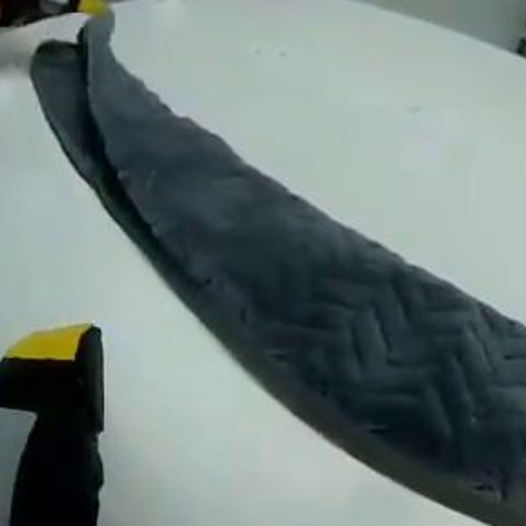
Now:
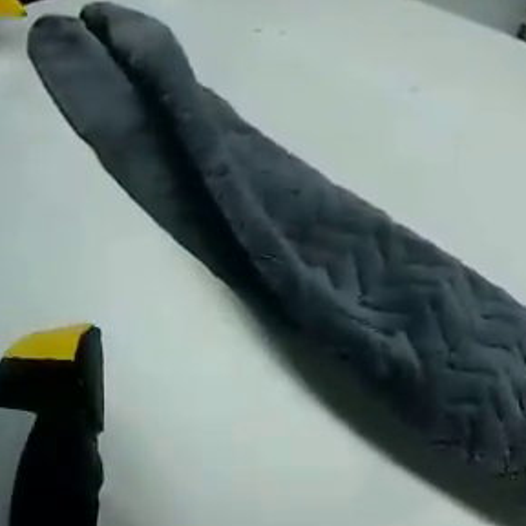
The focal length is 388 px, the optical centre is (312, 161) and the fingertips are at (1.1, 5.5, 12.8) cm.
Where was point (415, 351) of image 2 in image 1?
[415, 379]
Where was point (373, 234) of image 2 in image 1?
[387, 280]
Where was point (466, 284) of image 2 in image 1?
[483, 322]
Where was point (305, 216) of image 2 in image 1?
[314, 266]
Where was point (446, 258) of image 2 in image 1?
[464, 299]
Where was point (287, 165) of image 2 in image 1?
[289, 207]
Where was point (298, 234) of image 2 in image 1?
[301, 280]
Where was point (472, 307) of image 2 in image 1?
[492, 348]
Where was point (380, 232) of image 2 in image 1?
[395, 277]
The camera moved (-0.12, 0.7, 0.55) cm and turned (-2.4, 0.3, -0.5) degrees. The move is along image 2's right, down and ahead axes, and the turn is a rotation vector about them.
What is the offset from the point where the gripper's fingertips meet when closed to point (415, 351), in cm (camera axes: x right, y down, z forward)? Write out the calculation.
Same point in image 1: (415, 379)
Lens distortion: too large to triangulate
Estimated depth ~ 14.2 cm
Right of the camera ~ 4.2 cm
Down from the camera ~ 7.8 cm
Offset = (right, down, depth) - fingertips = (4.2, 7.8, 14.2) - (1.1, 5.5, 12.8) = (3.1, 2.3, 1.4) cm
Between the fingers? no
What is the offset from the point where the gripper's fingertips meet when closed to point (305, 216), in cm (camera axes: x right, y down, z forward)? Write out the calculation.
Same point in image 1: (314, 266)
Lens distortion: too large to triangulate
Estimated depth ~ 20.9 cm
Right of the camera = (x - centre x) * depth / focal length = (305 - 312) * 20.9 / 388 = -0.4 cm
Down from the camera = (y - centre y) * depth / focal length = (216 - 161) * 20.9 / 388 = 3.0 cm
Offset = (right, down, depth) - fingertips = (-0.4, 3.0, 20.9) - (1.1, 5.5, 12.8) = (-1.5, -2.5, 8.1) cm
Between the fingers? no
